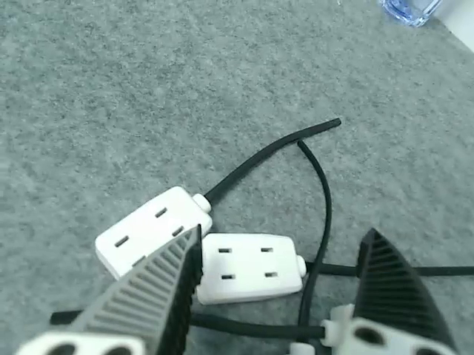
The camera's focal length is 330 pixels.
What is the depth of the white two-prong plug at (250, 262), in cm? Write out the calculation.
Real span ≈ 3.1 cm
Opposite edges: (250, 300), (251, 234)
Span in the image = √((251 − 250)² + (300 − 234)²) = 66 px
Distance = focal length × real span ÷ span in the image = 330 × 3.1 ÷ 66 = 15.5 cm
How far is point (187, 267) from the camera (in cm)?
10.2
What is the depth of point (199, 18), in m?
0.260
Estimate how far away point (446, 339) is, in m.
0.074
